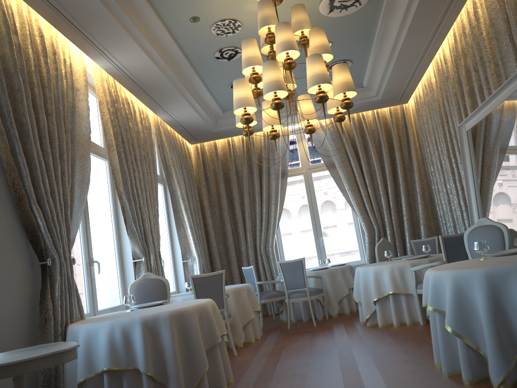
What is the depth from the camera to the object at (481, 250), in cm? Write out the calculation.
Edges: (481, 240), (481, 260)
Actual size parallel to the image plane ≈ 17.9 cm
Apparent size = 260 − 240 = 20 px
Focal length ≈ 450 px
Depth = focal length × actual size ÷ apparent size = 450 × 17.9 ÷ 20 = 402.7 cm
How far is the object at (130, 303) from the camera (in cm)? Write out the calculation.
Edges: (129, 295), (129, 311)
Actual size parallel to the image plane ≈ 17.6 cm
Apparent size = 311 − 295 = 16 px
Depth = focal length × actual size ÷ apparent size = 450 × 17.6 ÷ 16 = 495.0 cm
